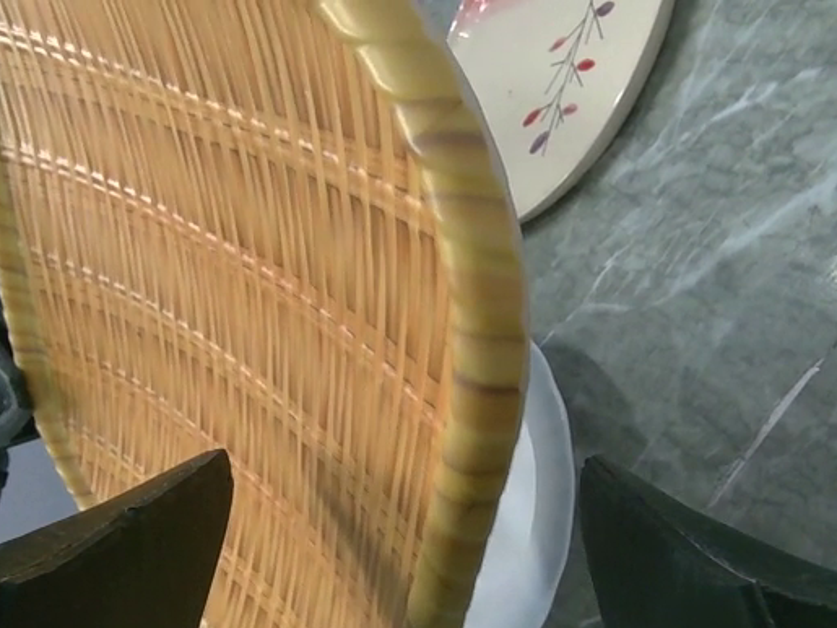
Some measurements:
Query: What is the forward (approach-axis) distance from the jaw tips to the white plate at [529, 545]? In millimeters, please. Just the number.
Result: 37
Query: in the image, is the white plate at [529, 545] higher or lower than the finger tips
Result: lower
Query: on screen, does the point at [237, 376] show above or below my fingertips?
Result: above
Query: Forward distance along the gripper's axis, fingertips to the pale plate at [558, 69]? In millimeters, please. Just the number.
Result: 265
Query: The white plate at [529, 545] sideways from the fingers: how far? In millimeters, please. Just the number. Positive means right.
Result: 48
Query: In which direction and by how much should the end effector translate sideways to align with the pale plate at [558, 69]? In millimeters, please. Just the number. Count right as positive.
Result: 75
